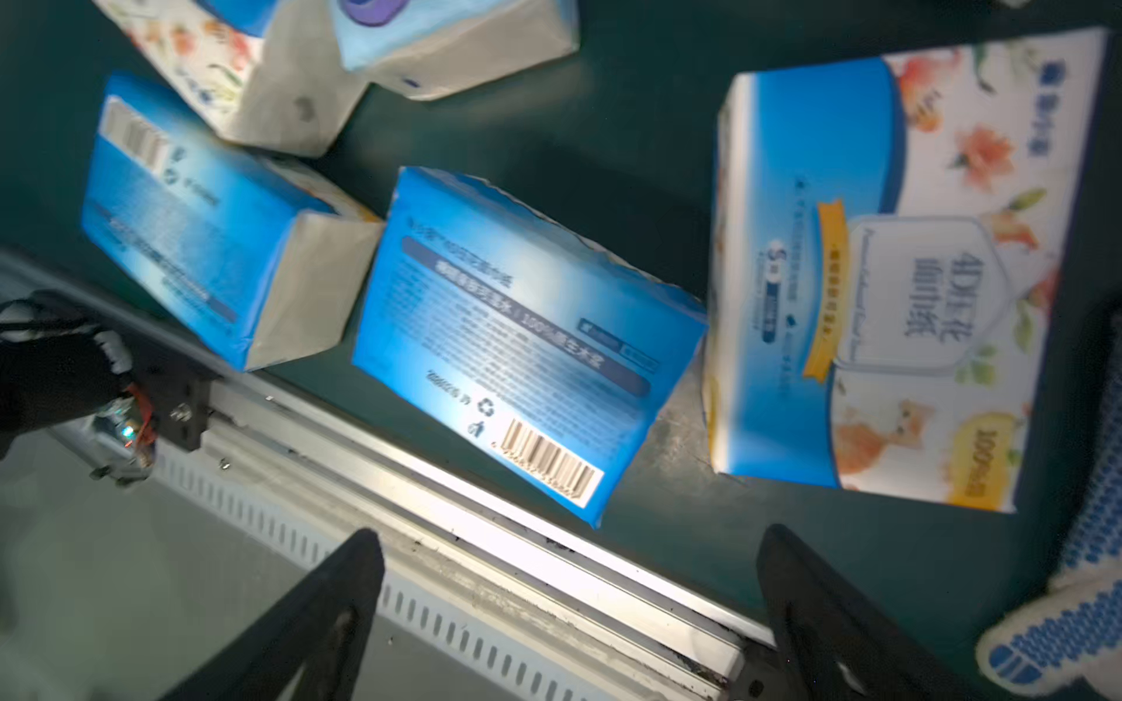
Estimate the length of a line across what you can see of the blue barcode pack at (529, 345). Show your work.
Actual size ≈ 13.1 cm
Endpoints: (377, 258), (655, 417)
Apparent size = sqrt((655 - 377)^2 + (417 - 258)^2) = 320 px
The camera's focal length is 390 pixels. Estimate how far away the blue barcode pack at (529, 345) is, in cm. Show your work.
Distance from the camera = focal length * actual size / apparent size = 390 * 13.1 / 320 = 16.0 cm
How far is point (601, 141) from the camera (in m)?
0.205
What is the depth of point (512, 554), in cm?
25.7
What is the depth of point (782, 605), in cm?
8.0
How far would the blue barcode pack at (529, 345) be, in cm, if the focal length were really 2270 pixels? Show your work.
Distance from the camera = focal length * actual size / apparent size = 2270 * 13.1 / 320 = 92.9 cm
